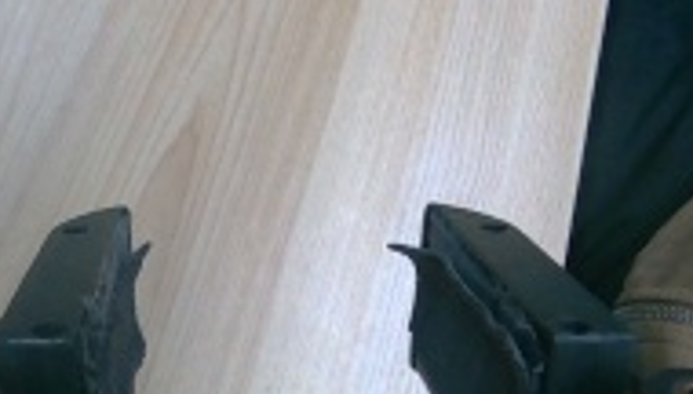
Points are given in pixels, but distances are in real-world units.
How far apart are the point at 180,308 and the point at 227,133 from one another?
0.057 m

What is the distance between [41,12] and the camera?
24.2 cm

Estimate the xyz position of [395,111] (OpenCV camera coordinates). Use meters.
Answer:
(0.014, -0.026, 0.258)

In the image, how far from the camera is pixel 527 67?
0.276 metres

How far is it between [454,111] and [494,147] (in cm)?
1.7

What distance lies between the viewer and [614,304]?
335mm

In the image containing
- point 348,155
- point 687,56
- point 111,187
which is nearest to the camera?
point 111,187

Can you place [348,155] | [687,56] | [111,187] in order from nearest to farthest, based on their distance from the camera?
[111,187], [348,155], [687,56]

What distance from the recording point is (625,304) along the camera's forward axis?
0.324 meters

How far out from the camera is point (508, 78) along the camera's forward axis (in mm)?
273

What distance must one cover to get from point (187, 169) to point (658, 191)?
22.1 cm

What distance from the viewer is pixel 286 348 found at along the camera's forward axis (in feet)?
0.728

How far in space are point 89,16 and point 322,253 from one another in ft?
0.341

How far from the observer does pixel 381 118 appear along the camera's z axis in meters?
0.256

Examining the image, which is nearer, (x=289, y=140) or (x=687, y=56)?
(x=289, y=140)

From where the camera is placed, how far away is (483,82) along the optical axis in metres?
0.270

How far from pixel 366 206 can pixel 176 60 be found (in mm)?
74

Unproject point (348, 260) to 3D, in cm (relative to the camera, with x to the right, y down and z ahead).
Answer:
(0.0, 1.9, 23.6)

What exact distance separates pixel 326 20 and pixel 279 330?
0.104 m

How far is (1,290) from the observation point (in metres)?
0.208

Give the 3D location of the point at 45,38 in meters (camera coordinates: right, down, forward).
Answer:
(-0.093, -0.049, 0.239)

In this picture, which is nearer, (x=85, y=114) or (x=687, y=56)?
(x=85, y=114)
